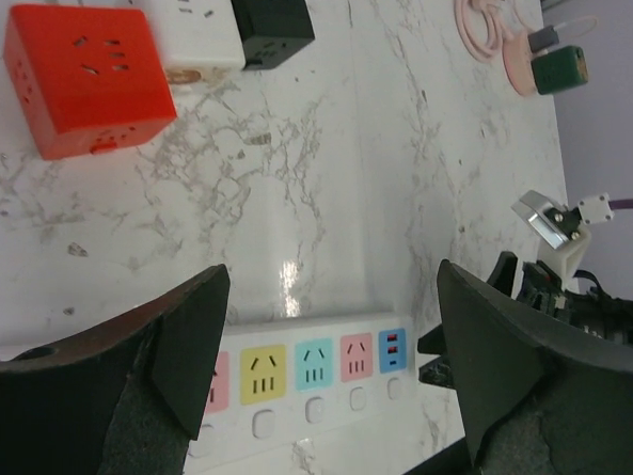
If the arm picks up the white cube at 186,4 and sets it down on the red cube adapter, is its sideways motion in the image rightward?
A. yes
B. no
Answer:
B
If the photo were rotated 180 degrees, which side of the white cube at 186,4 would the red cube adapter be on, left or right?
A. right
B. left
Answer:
A
